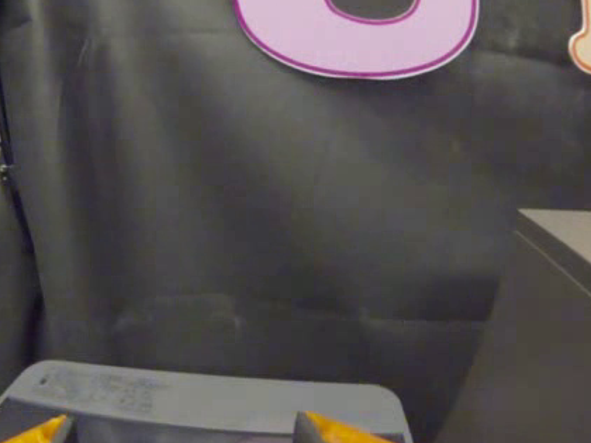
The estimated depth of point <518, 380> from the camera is 10.1 inches.
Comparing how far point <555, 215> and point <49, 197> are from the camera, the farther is point <49, 197>.
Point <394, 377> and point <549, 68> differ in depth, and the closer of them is point <549, 68>.
